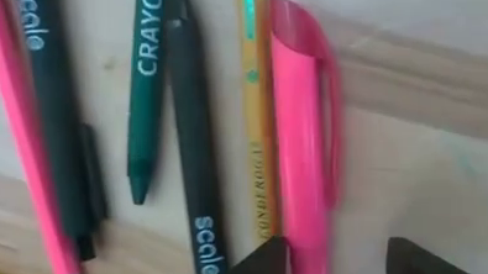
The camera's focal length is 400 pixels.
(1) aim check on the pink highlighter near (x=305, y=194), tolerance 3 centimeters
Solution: yes
